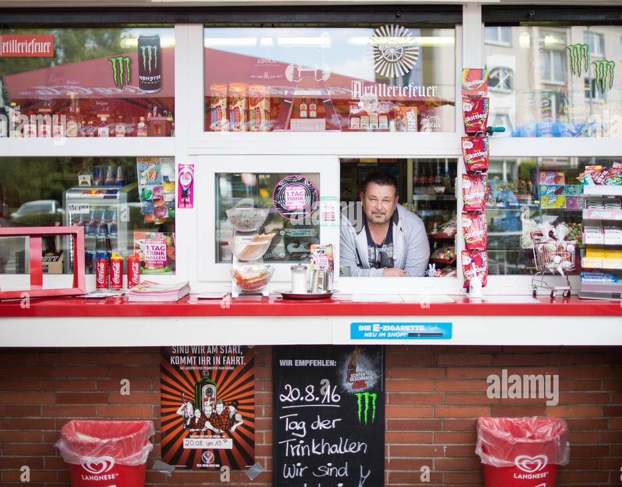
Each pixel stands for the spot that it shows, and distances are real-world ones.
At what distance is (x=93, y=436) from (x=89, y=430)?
5cm

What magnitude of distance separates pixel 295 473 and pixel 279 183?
1.76m

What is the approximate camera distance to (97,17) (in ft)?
12.8

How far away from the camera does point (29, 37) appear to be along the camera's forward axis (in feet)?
13.2

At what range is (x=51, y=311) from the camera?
11.0 feet

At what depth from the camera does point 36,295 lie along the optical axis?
356 cm

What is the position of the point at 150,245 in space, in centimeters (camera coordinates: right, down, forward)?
(-102, 1, 390)

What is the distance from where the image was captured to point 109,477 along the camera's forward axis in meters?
3.42

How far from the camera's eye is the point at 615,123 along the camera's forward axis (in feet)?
12.8

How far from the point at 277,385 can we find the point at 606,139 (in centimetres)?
254

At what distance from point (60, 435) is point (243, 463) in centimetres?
109

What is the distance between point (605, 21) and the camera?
12.6 feet

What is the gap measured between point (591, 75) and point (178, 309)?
3.00 meters

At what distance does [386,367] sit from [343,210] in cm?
105

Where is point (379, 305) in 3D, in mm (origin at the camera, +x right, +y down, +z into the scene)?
(374, 338, 3336)

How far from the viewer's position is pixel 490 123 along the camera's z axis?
3903mm

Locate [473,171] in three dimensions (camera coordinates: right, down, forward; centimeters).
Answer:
(99, -44, 370)

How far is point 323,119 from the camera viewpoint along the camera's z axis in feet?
12.9
